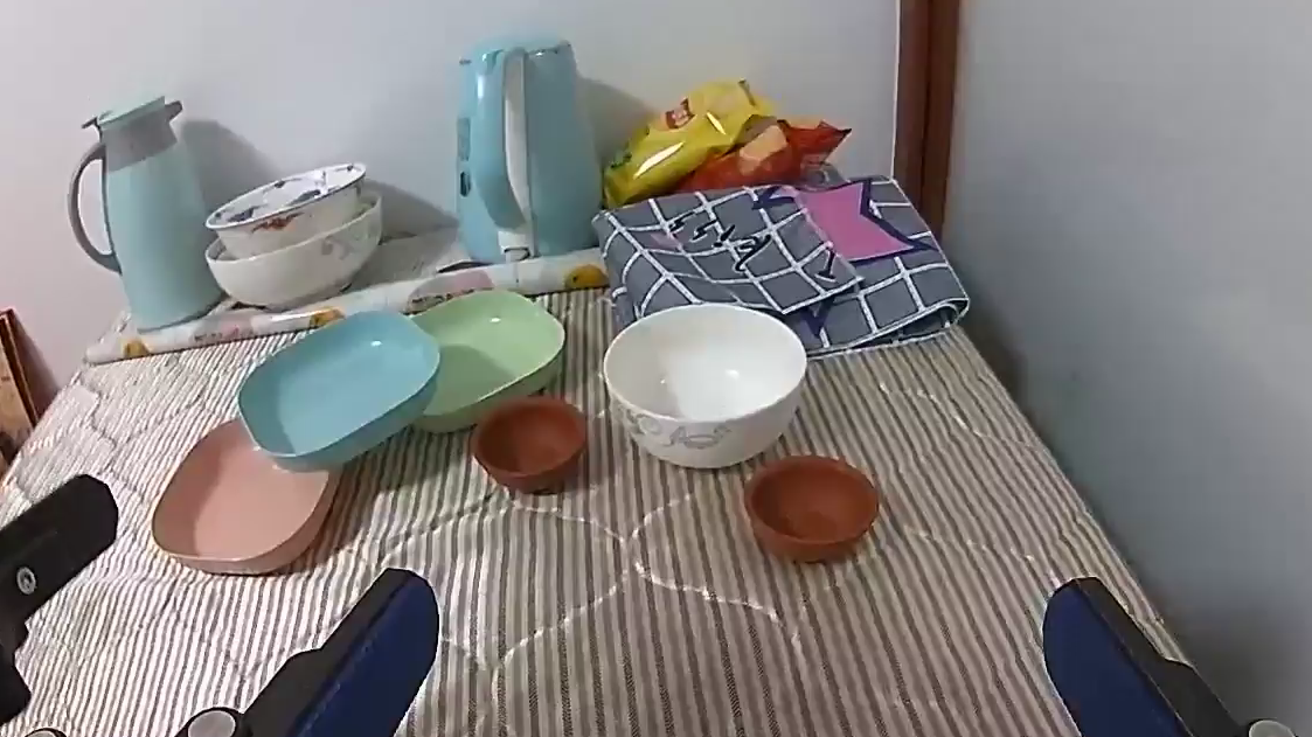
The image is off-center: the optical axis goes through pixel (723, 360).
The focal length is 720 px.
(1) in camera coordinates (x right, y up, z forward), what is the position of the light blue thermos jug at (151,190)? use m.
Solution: -0.589, 0.184, 0.520
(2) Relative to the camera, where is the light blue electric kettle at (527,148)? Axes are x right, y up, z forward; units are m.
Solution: -0.185, 0.195, 0.580
